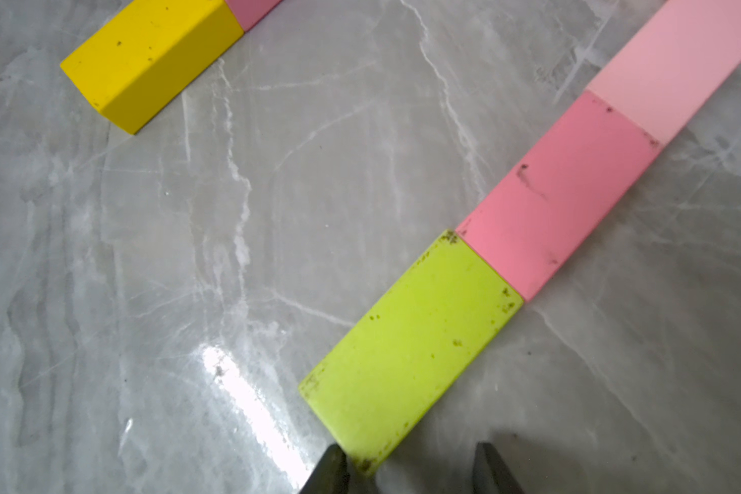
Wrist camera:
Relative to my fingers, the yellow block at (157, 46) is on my left.
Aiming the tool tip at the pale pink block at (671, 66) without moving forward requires 3 inches to the right and 4 inches up.
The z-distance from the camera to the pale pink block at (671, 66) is 4 inches.
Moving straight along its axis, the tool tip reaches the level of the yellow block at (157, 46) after 3 inches.
